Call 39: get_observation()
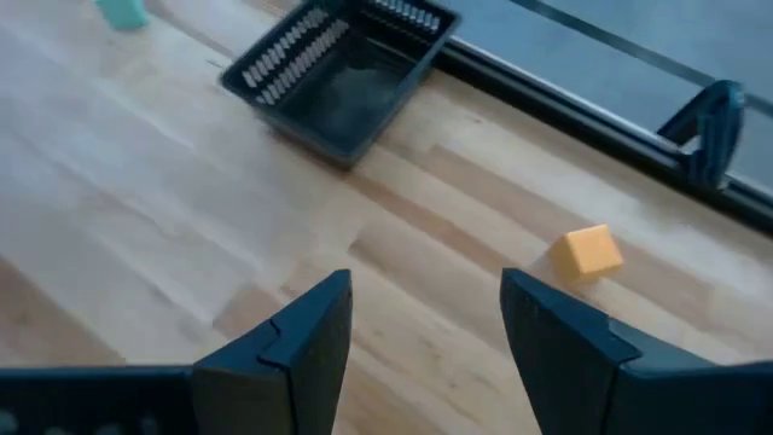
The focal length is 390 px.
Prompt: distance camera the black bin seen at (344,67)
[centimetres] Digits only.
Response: 34.8

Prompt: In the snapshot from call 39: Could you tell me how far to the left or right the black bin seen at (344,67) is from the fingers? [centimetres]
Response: left: 5.6

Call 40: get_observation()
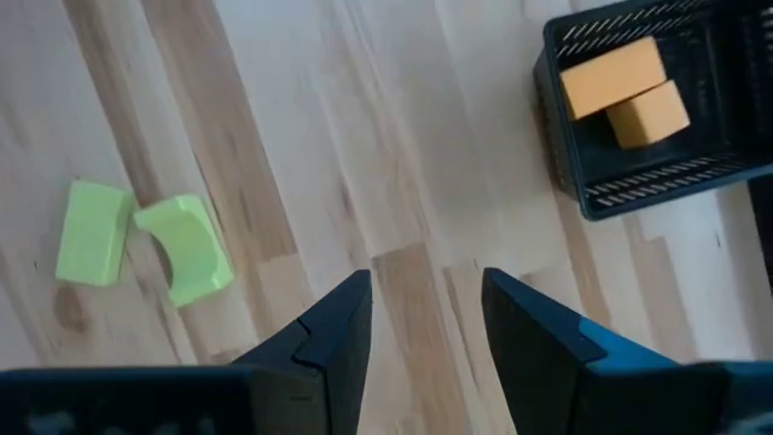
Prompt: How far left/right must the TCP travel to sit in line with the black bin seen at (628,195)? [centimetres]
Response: right: 13.0

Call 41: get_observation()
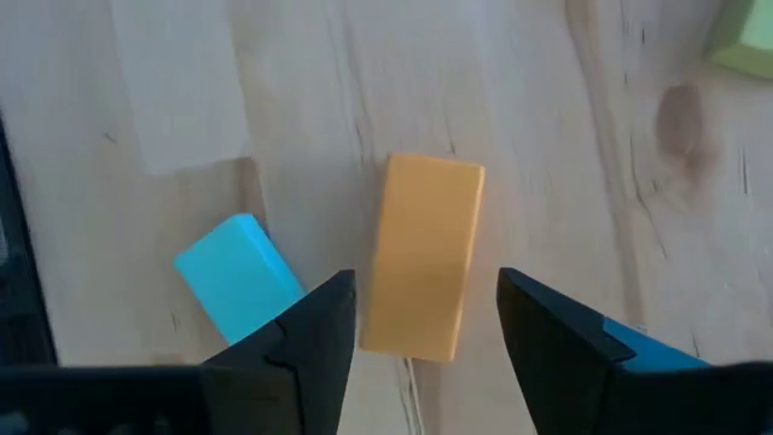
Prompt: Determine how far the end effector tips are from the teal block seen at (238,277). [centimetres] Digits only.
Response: 6.9

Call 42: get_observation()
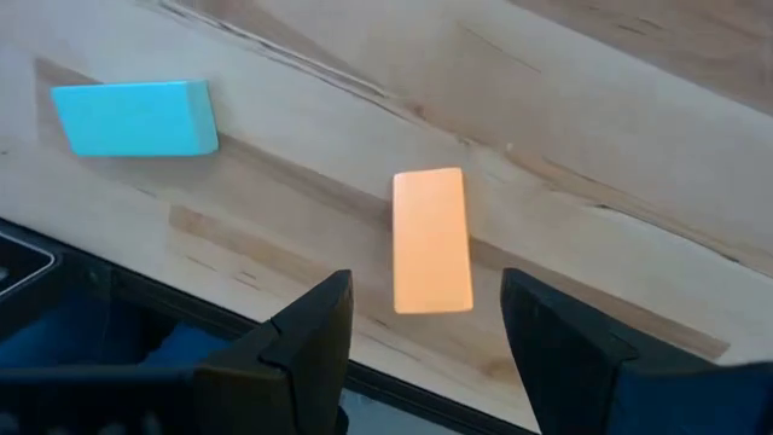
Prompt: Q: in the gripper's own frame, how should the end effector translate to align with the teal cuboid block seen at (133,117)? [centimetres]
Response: left: 11.8, up: 3.9

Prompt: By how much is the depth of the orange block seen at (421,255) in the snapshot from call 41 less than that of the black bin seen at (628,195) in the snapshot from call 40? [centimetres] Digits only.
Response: 11.9

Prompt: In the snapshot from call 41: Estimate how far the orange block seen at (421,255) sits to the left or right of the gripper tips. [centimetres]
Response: left: 0.3

